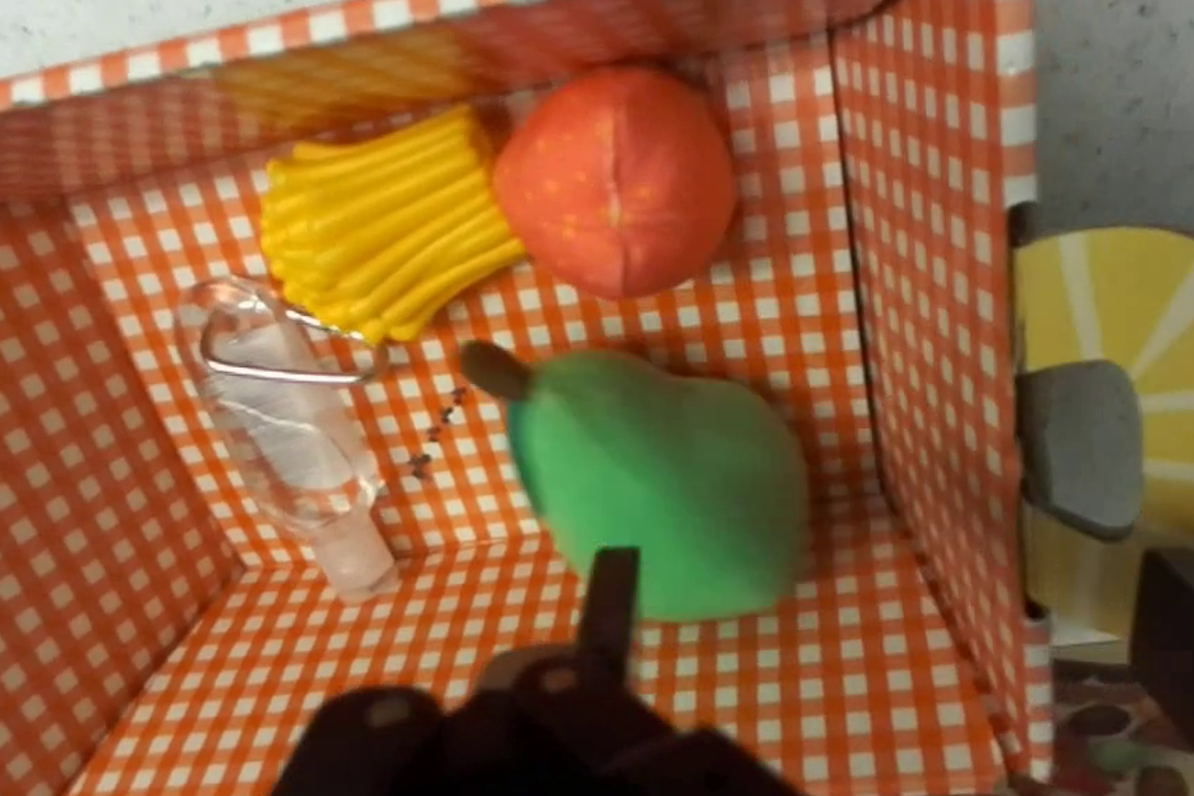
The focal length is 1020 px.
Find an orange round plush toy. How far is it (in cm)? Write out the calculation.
Pixel: (610, 182)
Edges: (567, 83), (669, 287)
Size in pixels = √((669 − 567)² + (287 − 83)²) = 228 px
True size ≈ 4.8 cm
Depth = focal length × true size / size in pixels = 1020 × 4.8 / 228 = 21.5 cm
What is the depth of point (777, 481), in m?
0.256
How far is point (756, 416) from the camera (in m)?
0.259
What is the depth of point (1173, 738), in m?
0.273
